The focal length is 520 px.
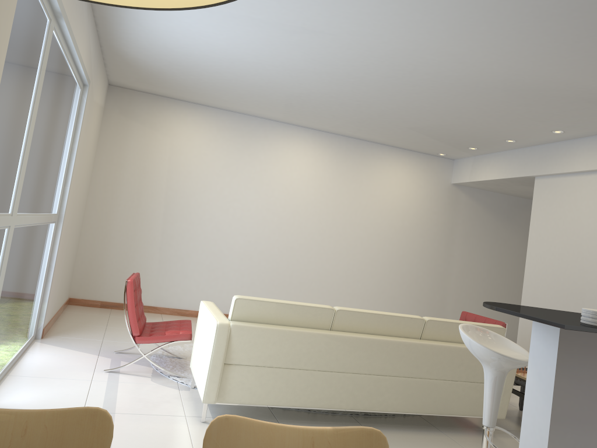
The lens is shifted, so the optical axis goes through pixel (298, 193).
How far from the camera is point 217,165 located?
793 centimetres

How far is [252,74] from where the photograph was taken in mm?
5999

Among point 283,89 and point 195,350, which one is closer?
point 195,350

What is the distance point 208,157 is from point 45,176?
3.68 metres

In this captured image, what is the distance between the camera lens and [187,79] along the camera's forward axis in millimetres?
6614

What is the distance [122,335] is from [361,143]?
4.81 meters

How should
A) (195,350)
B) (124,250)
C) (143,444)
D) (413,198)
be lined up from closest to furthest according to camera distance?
1. (143,444)
2. (195,350)
3. (124,250)
4. (413,198)

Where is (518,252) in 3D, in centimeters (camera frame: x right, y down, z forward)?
(406, 108, 953)

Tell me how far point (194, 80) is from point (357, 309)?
3.96m

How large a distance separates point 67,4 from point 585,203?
6.09 meters

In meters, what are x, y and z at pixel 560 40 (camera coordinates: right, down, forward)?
(2.01, -1.17, 3.96)

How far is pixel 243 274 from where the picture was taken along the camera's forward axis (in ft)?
26.2

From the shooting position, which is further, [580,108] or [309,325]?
[580,108]

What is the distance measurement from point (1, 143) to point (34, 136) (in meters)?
0.82

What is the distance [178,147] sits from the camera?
25.5ft

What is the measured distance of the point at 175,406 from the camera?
12.9 feet

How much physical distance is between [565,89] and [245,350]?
12.7 ft

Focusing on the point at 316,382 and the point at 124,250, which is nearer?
the point at 316,382

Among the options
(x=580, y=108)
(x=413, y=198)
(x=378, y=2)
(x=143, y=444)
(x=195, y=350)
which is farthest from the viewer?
(x=413, y=198)

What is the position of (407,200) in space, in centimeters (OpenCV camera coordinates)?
(187, 12, 888)

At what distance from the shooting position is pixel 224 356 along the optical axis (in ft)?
11.9

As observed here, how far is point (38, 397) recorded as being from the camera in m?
3.68

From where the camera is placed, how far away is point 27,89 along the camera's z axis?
3212 mm
